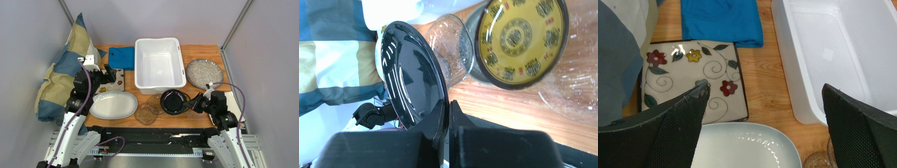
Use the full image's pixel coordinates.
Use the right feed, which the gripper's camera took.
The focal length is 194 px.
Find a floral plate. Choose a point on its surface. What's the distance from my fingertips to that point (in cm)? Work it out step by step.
Where the fingertips would meet: pixel (764, 88), depth: about 14.9 cm
Floral plate: pixel (689, 73), depth: about 44.8 cm
Forward = object depth - fingertip depth = 44.8 - 14.9 = 29.9 cm
Right of the fingertips: about -17.7 cm
Down from the fingertips: about 0.3 cm
Distance = sqrt(forward^2 + right^2 + down^2) = sqrt(29.9^2 + (-17.7)^2 + 0.3^2) = 34.7 cm
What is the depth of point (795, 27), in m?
0.593
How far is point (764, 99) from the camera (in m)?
0.470
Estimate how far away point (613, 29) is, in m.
0.270
